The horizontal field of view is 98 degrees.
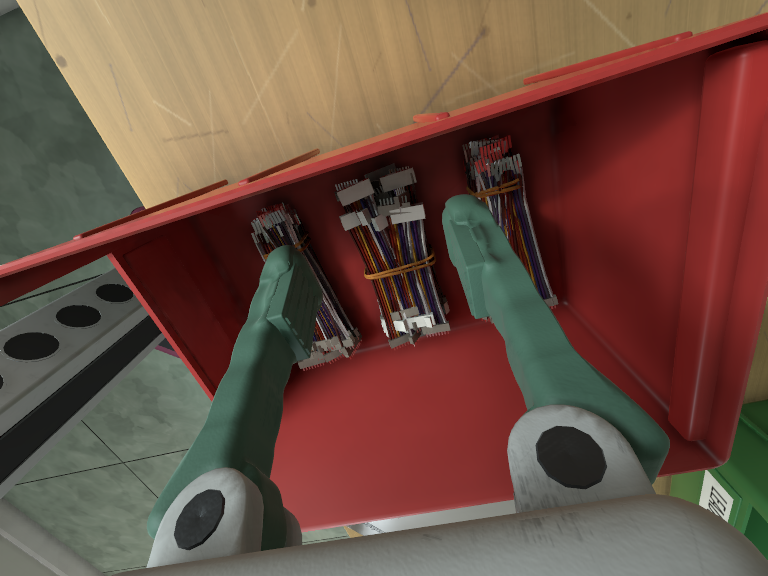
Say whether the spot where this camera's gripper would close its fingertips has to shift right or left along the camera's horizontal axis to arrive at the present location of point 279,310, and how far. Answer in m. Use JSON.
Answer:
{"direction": "left", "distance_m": 0.030}

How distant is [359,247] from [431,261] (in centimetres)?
4.5

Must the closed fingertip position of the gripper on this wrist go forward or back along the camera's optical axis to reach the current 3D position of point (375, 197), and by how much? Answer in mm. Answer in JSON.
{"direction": "forward", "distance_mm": 53}

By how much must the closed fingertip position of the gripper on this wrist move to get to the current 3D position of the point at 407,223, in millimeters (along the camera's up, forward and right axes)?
(23, 53, 16)

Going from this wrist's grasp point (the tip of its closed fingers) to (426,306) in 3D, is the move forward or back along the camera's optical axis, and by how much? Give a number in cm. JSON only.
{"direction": "forward", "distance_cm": 7.6}

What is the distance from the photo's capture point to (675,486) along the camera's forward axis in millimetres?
318

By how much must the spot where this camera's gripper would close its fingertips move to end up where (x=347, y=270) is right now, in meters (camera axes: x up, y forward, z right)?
(-0.001, 0.093, -0.022)

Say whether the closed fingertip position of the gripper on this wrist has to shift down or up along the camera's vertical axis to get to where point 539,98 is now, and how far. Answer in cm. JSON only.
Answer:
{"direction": "up", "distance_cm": 2.9}

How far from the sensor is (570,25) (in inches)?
6.65

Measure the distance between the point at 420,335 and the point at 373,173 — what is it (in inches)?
4.28

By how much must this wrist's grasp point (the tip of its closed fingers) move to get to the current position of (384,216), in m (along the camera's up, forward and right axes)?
(0.027, 0.052, 0.003)

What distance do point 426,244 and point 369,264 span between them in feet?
0.118

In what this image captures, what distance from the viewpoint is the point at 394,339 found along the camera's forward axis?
8.77 inches

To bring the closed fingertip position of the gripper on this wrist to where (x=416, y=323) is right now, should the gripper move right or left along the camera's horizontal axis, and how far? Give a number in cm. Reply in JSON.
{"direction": "right", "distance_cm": 2.3}

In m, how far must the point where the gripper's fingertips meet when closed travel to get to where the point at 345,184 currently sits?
0.071

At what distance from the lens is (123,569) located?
1920 mm

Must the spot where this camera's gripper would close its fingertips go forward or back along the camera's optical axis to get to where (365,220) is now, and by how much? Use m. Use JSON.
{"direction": "forward", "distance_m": 0.049}

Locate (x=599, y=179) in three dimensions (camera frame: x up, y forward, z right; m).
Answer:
(0.051, 0.159, 0.101)

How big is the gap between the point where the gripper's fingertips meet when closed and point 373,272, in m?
0.068

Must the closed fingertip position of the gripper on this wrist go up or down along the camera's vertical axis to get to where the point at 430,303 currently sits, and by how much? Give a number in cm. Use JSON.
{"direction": "down", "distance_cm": 2.3}
